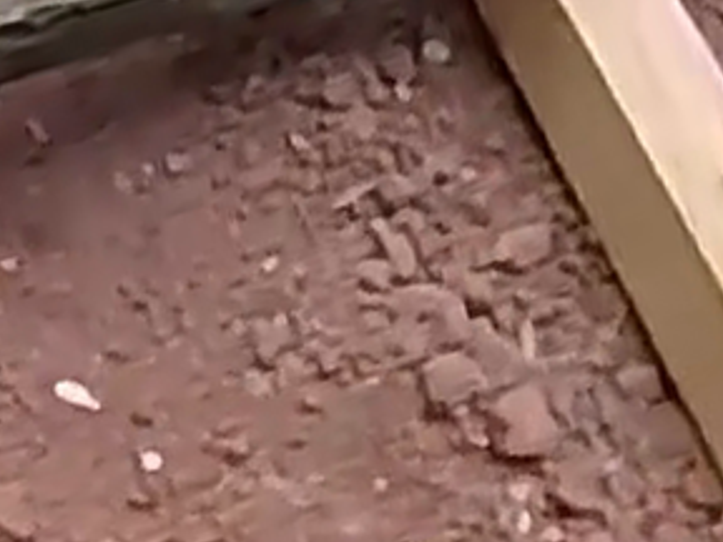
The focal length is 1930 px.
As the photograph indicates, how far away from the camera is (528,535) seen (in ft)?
2.036

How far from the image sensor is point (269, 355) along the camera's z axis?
64.0 cm

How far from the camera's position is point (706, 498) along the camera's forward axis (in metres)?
0.642

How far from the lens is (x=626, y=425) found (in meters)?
0.652

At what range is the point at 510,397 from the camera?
2.105 ft

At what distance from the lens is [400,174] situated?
0.674 metres

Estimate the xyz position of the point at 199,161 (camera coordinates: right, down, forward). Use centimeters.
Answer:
(-5.6, -3.8, 67.1)

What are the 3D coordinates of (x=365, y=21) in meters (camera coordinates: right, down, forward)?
(0.001, -0.088, 0.689)

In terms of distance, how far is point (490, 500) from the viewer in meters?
0.625

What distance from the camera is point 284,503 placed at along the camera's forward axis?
0.619 m

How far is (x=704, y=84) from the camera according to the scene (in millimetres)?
634

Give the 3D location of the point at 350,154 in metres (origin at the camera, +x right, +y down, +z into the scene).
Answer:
(-0.004, -0.040, 0.673)
